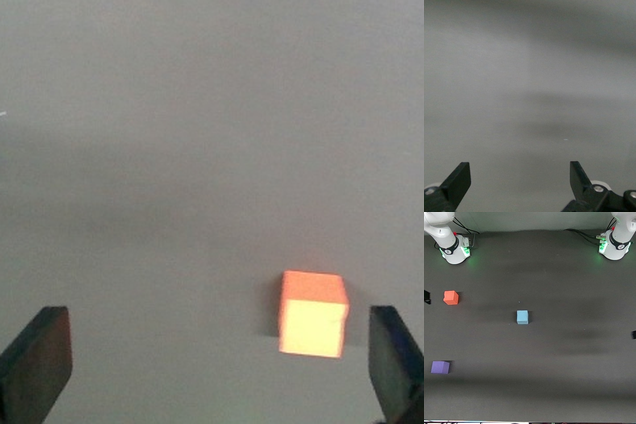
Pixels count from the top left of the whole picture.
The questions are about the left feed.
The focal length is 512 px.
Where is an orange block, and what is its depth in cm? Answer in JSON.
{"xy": [312, 312], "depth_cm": 52.1}
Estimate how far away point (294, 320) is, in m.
0.524
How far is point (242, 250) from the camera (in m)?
0.568
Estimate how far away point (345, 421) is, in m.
0.615
